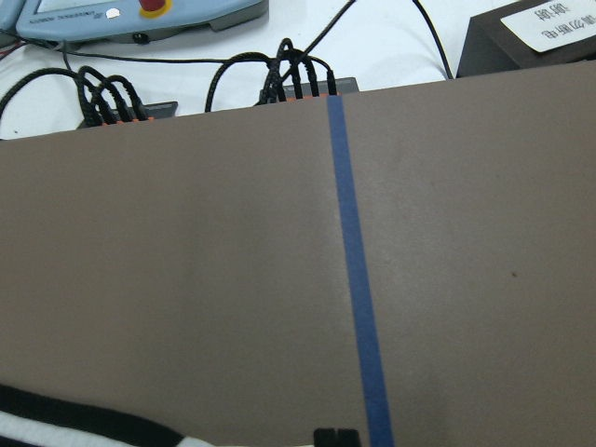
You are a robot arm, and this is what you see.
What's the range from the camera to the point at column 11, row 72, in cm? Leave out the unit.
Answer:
50.1
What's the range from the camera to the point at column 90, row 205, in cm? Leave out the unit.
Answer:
26.3
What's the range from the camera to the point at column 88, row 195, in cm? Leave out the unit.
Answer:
26.8
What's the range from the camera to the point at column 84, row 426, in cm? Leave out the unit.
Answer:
19.6
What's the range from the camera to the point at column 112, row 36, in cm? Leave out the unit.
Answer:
48.2
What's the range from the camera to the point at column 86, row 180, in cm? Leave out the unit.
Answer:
27.4
